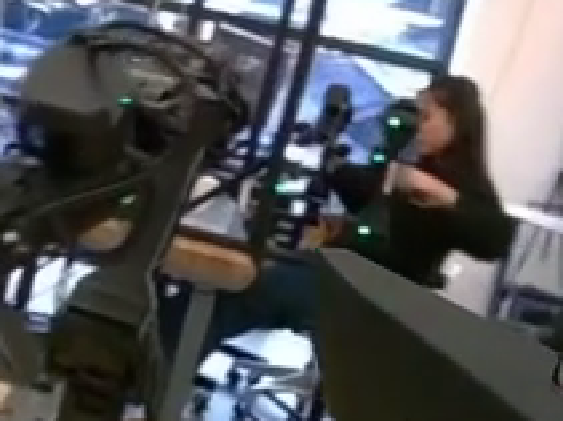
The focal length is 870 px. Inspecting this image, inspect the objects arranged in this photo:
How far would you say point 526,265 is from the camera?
14.351 feet

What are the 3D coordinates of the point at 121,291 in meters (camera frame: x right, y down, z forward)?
(-0.128, 0.066, 0.691)

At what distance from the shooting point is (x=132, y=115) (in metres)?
0.52

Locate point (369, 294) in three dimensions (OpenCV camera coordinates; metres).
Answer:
(0.008, 0.009, 0.096)

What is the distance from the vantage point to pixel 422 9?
486.9cm

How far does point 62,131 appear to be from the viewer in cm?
48.4

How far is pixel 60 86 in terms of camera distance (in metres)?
0.48

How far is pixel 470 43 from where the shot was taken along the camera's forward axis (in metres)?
4.67

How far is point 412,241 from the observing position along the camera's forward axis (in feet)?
8.19

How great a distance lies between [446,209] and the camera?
8.209ft

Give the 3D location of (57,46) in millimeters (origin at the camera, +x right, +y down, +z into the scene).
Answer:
(-133, -98, 502)

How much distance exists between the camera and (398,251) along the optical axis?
2488mm
